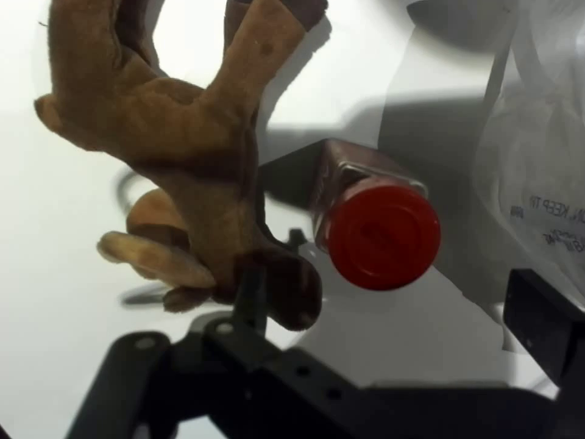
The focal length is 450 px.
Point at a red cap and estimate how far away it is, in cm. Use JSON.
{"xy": [384, 232], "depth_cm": 16.7}
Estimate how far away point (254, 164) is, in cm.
22.4
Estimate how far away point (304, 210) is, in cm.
27.6
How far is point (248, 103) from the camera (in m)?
0.205
